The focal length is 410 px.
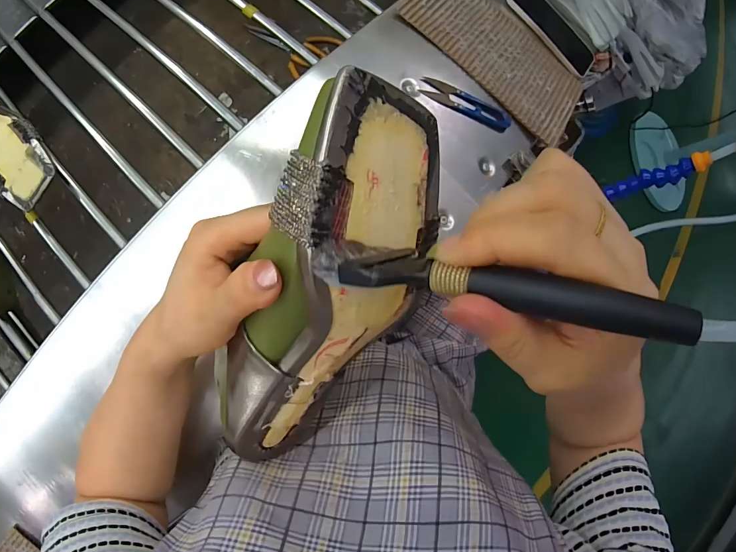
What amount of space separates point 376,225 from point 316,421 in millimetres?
169

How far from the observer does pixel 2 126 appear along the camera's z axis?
11.55 inches

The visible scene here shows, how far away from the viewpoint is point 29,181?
321 mm

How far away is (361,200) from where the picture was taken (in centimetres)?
16.5

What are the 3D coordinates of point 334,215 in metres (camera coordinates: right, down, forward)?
(-0.013, -0.023, 0.158)

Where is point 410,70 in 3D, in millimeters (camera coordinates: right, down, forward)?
(58, -233, 426)

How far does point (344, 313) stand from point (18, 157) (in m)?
0.414

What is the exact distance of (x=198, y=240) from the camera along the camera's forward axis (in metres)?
0.207

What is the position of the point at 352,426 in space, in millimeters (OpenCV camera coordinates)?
(-8, 104, 270)

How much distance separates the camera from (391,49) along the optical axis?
1.383 ft

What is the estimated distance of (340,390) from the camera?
301mm

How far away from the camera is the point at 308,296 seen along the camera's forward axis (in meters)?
0.172

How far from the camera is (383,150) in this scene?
167mm

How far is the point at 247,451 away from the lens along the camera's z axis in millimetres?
228
